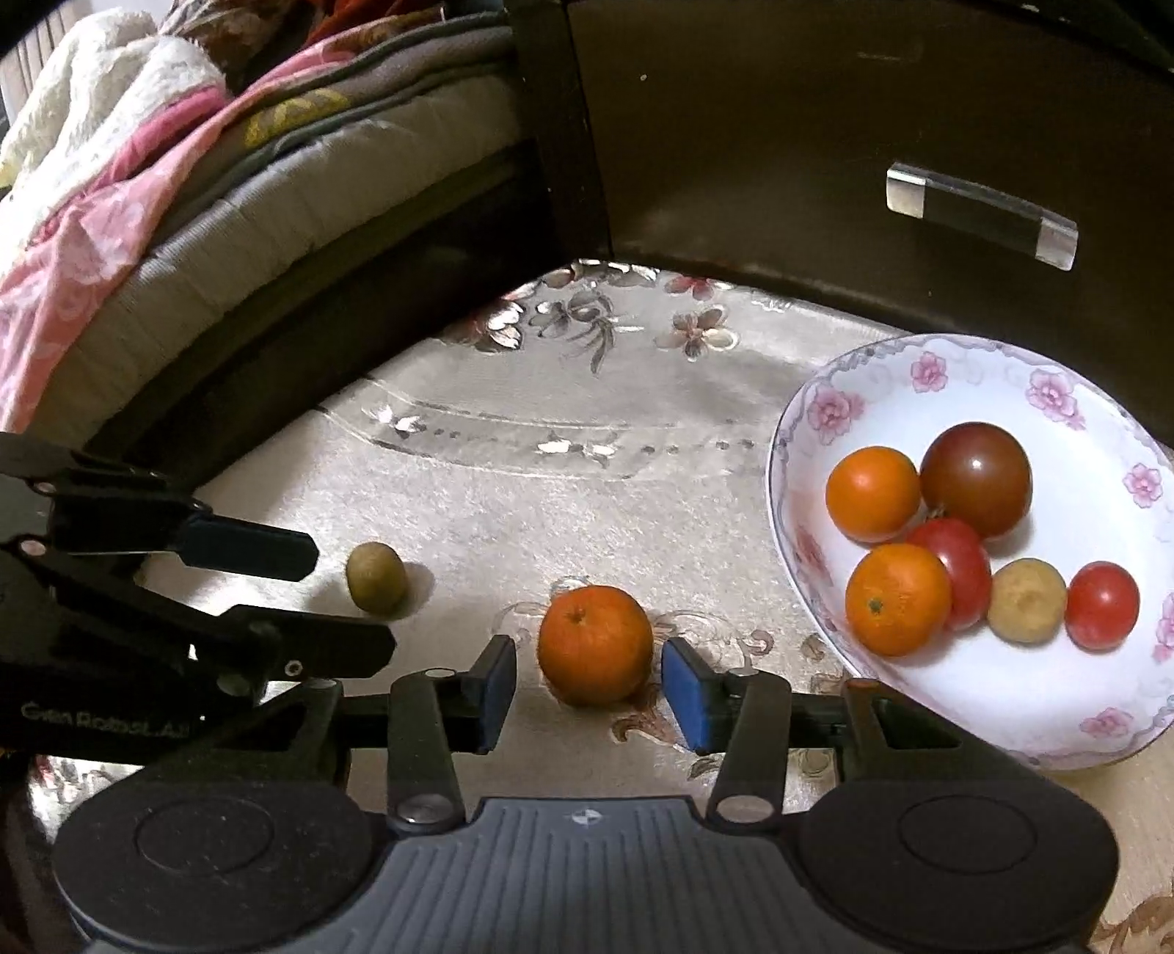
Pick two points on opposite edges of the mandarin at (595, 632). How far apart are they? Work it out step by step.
Real size ≈ 3.6 cm
Opposite edges: (591, 708), (599, 585)
Size in pixels = √((599 - 591)² + (708 - 585)²) = 123 px
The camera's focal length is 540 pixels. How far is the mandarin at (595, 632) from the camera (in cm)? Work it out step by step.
Depth = focal length · real size / size in pixels = 540 · 3.6 / 123 = 15.8 cm
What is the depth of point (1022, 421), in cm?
17.6
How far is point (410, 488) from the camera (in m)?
0.238
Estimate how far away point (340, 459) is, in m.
0.253
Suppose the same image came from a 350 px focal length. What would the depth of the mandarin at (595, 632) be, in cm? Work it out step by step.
Depth = focal length · real size / size in pixels = 350 · 3.6 / 123 = 10.2 cm
